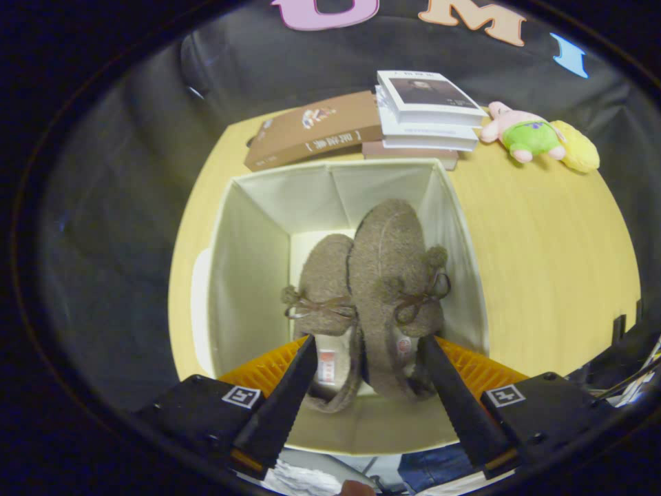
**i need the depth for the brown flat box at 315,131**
Roughly 37cm.

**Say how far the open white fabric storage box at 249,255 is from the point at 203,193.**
Roughly 37cm.

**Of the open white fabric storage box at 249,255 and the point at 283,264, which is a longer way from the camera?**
The point at 283,264.

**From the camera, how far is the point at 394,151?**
Roughly 34cm.

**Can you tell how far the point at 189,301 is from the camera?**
Roughly 37cm.

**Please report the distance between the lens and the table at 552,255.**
Roughly 25cm.

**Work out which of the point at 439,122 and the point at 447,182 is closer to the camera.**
The point at 447,182.

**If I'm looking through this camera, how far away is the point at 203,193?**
Roughly 48cm.

